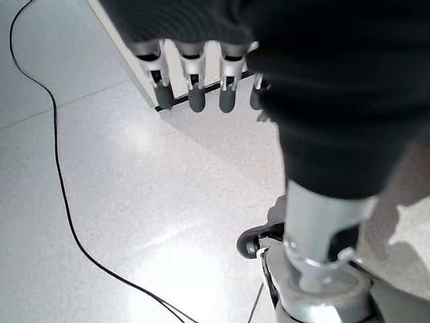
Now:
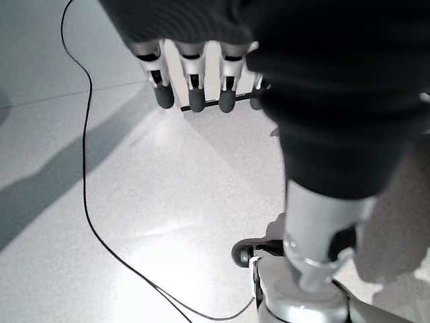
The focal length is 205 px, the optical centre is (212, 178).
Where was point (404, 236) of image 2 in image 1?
[403, 193]
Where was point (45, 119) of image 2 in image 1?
[11, 147]
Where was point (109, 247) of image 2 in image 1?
[108, 269]
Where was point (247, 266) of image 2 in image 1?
[255, 257]
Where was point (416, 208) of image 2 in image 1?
[409, 164]
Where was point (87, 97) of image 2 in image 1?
[52, 115]
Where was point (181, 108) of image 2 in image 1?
[156, 108]
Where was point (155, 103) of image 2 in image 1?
[127, 108]
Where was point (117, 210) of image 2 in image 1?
[109, 229]
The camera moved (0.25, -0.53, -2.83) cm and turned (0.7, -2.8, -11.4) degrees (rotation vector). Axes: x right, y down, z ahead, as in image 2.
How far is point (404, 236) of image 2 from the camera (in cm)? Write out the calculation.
Match in image 1: (403, 193)
Lens distortion: small
With the camera's turn undone = (403, 193) rotated by (-0.7, 2.8, 11.4) degrees = (416, 237)
Parallax in x = 416 - 404 = 12 px
Pixels from centre = 416 - 212 = 204 px
Depth = (focal length * move right - pixels from centre * move ahead) / parallax = (205 * 0.25 - 204 * (-2.83)) / 12 = (51.25 - (-577.32)) / 12 = 628.57 / 12 = 52.4 cm
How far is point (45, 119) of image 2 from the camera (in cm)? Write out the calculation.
Match in image 1: (11, 147)
Lens distortion: small
With the camera's turn undone = (11, 147) rotated by (-0.7, 2.8, 11.4) degrees = (39, 115)
Parallax in x = 39 - 45 = -6 px, too small to triangulate
Depth by eye: about 73.0 cm
